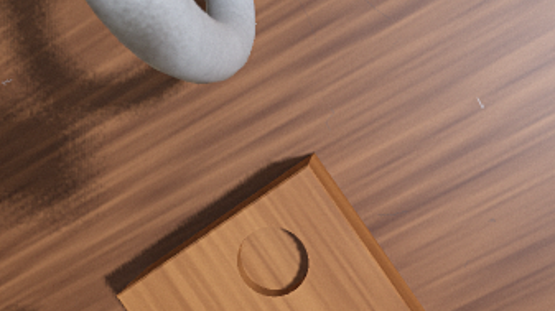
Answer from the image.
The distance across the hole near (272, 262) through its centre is 0.7 inches.
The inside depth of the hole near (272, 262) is 0.2 inches.
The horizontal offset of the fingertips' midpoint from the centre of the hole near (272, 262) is 1.1 inches.
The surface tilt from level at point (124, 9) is 51 deg.
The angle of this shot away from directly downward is 10 deg.
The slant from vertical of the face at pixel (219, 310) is 90 deg.
